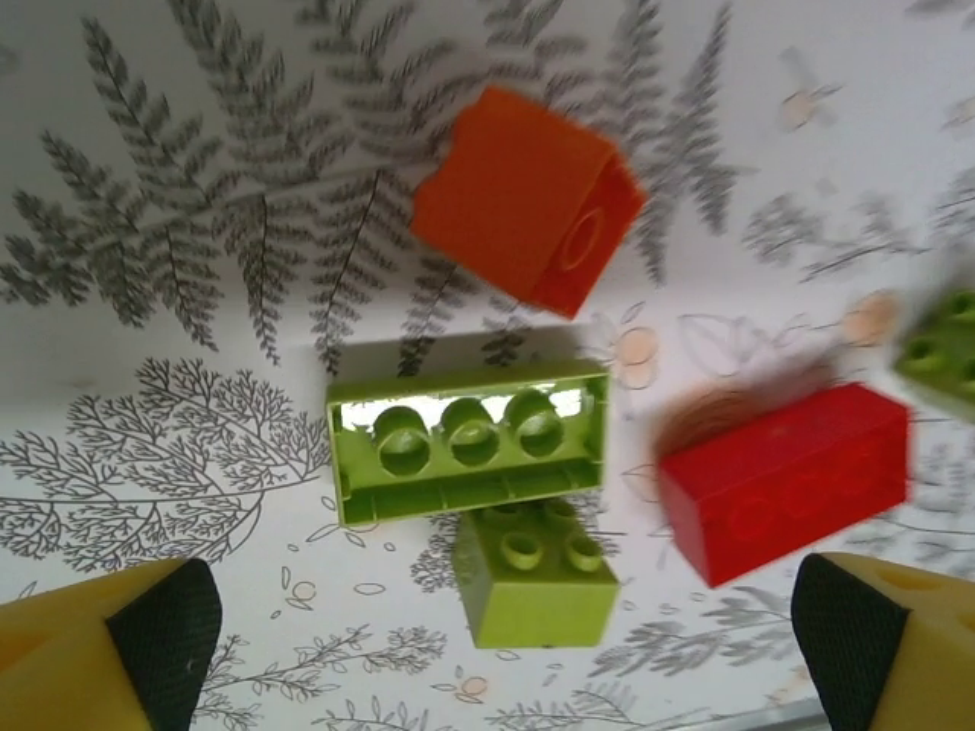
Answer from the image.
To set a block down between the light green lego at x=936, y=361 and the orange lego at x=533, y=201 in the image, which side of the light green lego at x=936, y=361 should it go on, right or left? Left
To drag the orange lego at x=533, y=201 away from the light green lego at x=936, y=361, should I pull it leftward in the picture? Yes
